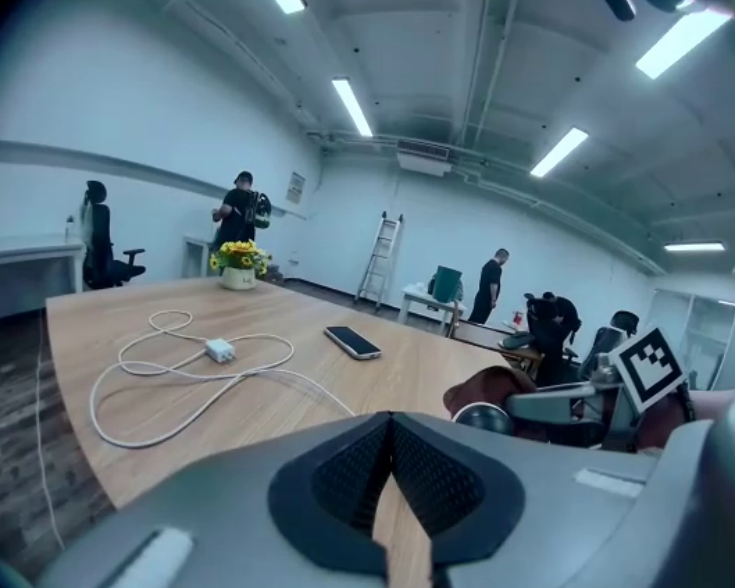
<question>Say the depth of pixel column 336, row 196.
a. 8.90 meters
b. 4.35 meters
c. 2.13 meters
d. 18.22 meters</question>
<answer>b. 4.35 meters</answer>
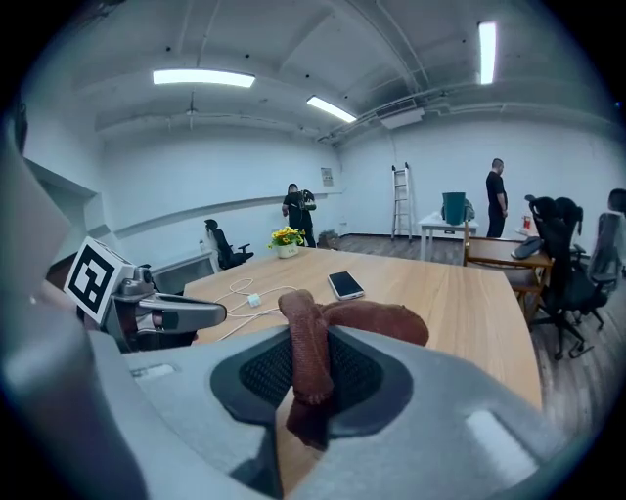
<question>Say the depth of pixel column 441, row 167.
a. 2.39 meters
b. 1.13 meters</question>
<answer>a. 2.39 meters</answer>
